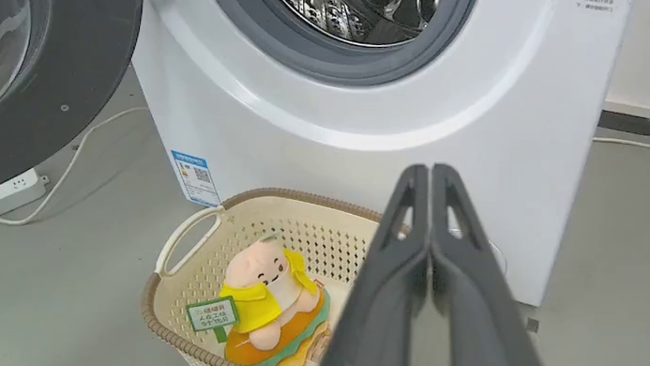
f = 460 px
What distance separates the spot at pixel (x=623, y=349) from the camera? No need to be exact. About 0.58 metres
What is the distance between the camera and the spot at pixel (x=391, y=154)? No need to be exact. About 0.56 metres
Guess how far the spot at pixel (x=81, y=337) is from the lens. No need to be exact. About 0.72 metres
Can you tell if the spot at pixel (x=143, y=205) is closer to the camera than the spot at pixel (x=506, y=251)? No
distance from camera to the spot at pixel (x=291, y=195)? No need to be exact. About 0.66 metres
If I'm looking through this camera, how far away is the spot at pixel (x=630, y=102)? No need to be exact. About 0.86 metres
